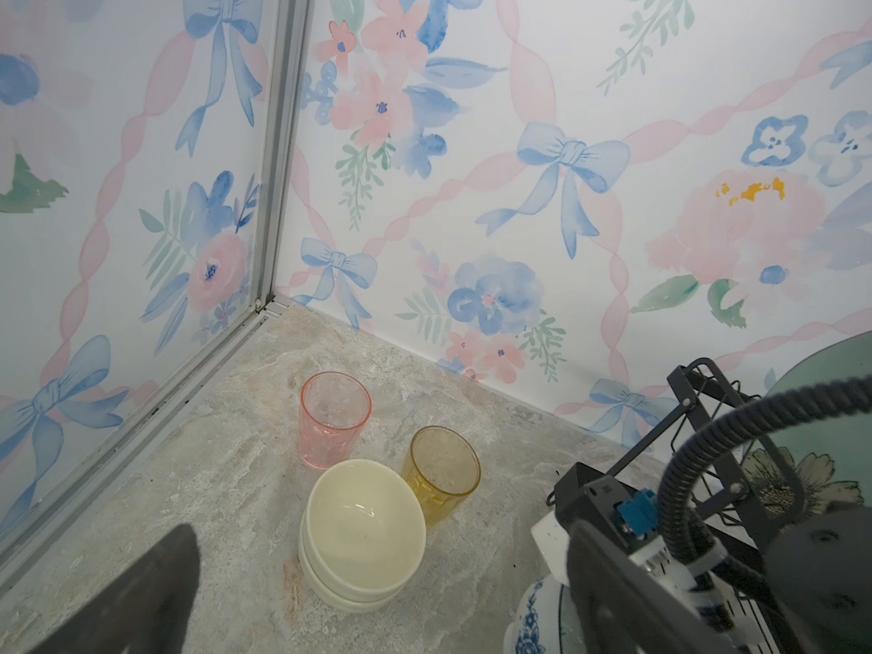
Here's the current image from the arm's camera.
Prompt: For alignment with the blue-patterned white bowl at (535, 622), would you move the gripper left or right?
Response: right

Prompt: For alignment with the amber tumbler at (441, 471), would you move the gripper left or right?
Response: right

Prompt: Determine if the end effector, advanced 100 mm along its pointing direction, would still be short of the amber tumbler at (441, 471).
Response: yes

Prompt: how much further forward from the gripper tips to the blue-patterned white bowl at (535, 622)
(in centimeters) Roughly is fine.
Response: 7 cm

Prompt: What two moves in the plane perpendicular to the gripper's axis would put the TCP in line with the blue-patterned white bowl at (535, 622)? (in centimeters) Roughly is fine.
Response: right: 10 cm; down: 17 cm

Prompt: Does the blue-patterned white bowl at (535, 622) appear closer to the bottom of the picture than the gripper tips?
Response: yes

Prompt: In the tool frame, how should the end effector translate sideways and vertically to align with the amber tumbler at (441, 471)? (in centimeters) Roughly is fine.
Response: right: 7 cm; down: 23 cm

